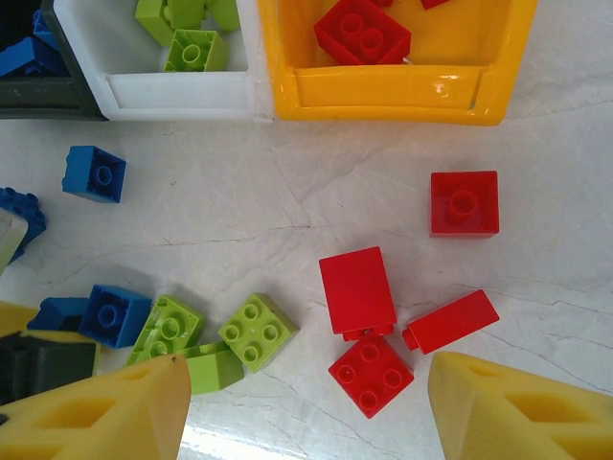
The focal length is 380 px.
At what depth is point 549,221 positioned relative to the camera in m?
0.198

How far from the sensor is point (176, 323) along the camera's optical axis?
22.8cm

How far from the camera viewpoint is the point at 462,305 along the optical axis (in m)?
0.174

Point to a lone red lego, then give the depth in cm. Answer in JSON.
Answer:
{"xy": [465, 203], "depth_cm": 19.1}

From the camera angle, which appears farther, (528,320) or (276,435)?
(276,435)

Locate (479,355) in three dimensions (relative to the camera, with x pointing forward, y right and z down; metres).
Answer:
(0.195, 0.093, 0.065)

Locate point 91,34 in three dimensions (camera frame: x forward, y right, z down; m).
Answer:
(0.214, -0.121, -0.113)

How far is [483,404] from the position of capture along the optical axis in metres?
0.066

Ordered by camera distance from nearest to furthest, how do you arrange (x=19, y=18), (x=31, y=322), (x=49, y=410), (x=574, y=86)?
(x=49, y=410) < (x=574, y=86) < (x=31, y=322) < (x=19, y=18)

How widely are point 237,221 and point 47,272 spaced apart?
0.506 feet

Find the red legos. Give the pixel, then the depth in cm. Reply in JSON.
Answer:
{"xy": [357, 290], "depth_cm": 18.6}

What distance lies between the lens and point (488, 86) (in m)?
0.176

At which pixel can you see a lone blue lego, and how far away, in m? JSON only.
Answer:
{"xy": [94, 172], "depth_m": 0.249}

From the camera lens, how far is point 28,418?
6.2 cm

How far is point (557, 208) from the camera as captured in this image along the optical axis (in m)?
0.198

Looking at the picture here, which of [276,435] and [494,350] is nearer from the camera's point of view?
[494,350]

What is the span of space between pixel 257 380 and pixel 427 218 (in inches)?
5.42

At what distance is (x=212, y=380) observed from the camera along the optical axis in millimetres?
197

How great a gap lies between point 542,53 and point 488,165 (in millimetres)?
72

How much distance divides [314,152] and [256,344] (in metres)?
0.121
